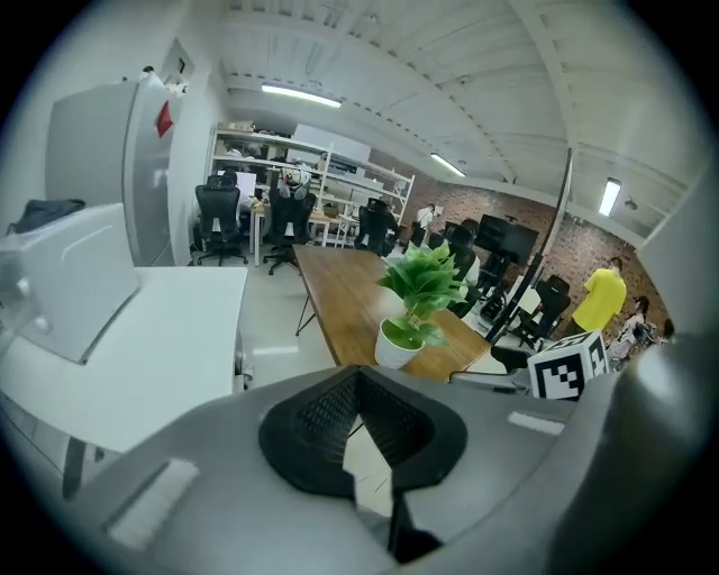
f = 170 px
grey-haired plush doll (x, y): No grey-haired plush doll visible.
3D dist pixel (261, 289) to pixel (326, 171): 287cm.
range to the plant: 30cm.
